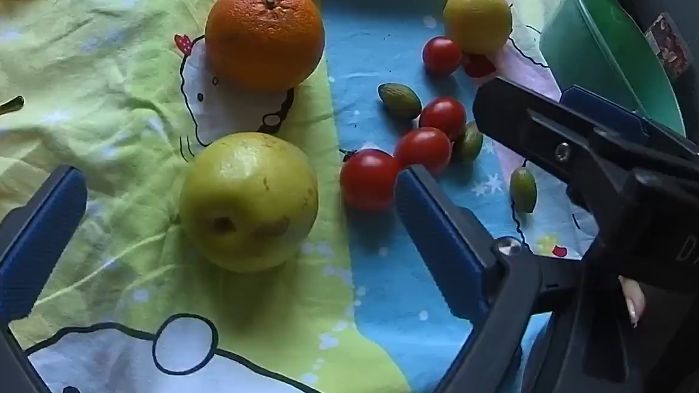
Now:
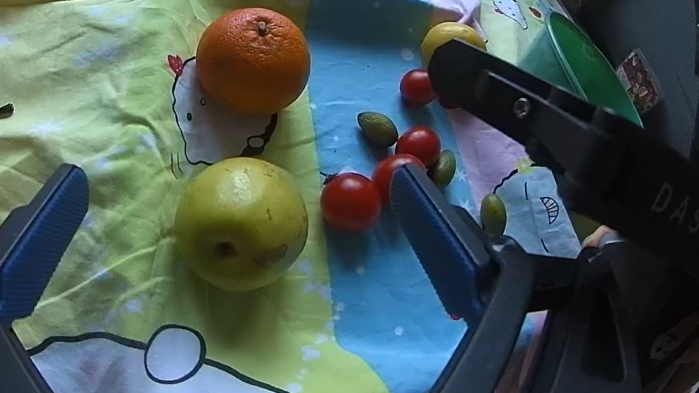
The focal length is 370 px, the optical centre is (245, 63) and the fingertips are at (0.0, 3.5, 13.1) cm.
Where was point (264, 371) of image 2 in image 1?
[277, 359]
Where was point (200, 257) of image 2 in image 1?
[202, 238]
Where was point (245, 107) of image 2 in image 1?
[257, 83]
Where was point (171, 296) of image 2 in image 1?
[182, 284]
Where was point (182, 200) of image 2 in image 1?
[184, 182]
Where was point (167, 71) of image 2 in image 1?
[174, 52]
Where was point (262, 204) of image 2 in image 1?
[258, 175]
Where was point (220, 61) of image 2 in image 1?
[228, 38]
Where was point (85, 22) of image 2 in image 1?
[91, 8]
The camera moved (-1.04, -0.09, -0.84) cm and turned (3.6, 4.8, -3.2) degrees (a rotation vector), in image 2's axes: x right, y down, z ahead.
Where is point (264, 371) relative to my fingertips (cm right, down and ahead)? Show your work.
In image 1: (277, 359)
Lens distortion: large, but it mostly cancels out here
With the camera's turn undone = (277, 359) rotated by (-3.6, -4.8, 3.2) degrees = (229, 399)
Disparity in x = 229 - 264 = -35 px
Pixels from centre = 229 - 245 = -16 px
Depth = (focal length × move right - pixels from centre × move ahead) / disparity = (370 × (-1.04) - (-16) × (-0.84)) / (-35) = (-384.8 - 13.44) / (-35) = -398.24 / (-35) = 11.4 cm
Right of the camera ≈ 0.8 cm
Down from the camera ≈ 12.8 cm
Offset = (right, down, depth) - fingertips = (0.8, 12.8, 11.4) - (0.0, 3.5, 13.1) = (0.8, 9.3, -1.7) cm
Between the fingers? no
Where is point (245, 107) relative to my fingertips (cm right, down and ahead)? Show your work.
In image 1: (257, 83)
Lens distortion: small
With the camera's turn undone = (257, 83) rotated by (-3.6, -4.8, 3.2) degrees = (224, 106)
Disparity in x = 224 - 245 = -21 px
Pixels from centre = 224 - 245 = -21 px
Depth = (focal length × move right - pixels from centre × move ahead) / disparity = (370 × (-1.04) - (-21) × (-0.84)) / (-21) = (-384.8 - 17.64) / (-21) = -402.44 / (-21) = 19.2 cm
Right of the camera = (x - centre x) × depth / focal length = (245 - 245) × 19.2 / 370 = 0.0 cm
Down from the camera = (y - centre y) × depth / focal length = (107 - 63) × 19.2 / 370 = 2.3 cm
Offset = (right, down, depth) - fingertips = (0.0, 2.3, 19.2) - (0.0, 3.5, 13.1) = (0.0, -1.2, 6.1) cm
Between the fingers? no
